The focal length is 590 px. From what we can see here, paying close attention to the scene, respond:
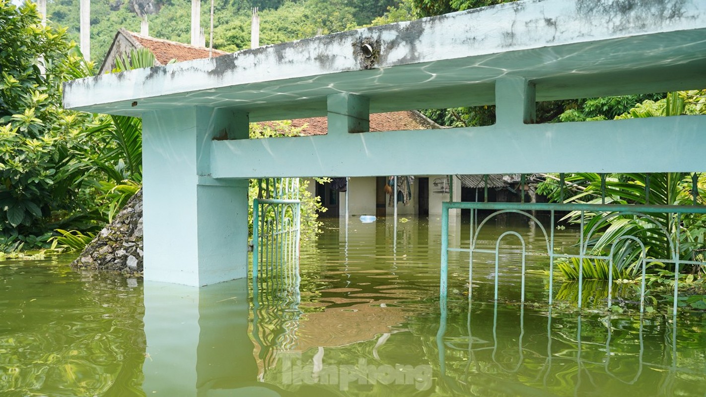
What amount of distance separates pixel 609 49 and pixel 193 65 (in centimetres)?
354

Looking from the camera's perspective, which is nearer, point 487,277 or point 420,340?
point 420,340

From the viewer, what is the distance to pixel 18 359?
4230mm

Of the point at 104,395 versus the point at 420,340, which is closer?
the point at 104,395

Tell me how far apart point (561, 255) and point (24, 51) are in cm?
957

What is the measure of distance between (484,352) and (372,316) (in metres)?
1.41

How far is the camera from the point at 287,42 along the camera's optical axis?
483 centimetres

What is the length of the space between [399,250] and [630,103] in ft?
27.2

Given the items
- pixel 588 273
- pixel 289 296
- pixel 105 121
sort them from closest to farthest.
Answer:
pixel 289 296 < pixel 588 273 < pixel 105 121

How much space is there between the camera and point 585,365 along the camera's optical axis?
4156 millimetres

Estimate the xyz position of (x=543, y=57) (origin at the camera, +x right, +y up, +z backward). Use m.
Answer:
(1.35, 1.00, -4.22)

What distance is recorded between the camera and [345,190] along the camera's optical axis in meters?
21.0

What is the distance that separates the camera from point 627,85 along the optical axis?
5.79m

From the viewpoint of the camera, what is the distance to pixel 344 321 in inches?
216

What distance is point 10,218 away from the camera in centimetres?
990

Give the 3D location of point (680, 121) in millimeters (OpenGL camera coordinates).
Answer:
(2372, 559, -4289)

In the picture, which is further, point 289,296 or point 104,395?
point 289,296

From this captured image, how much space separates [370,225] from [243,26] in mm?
19101

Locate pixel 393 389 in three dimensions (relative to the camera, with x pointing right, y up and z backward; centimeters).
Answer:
(25, -120, -371)

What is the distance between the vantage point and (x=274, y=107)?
6941 millimetres

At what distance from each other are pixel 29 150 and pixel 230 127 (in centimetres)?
445

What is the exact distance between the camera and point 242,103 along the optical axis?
6.49 meters

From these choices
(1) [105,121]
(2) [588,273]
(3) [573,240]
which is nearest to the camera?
(2) [588,273]
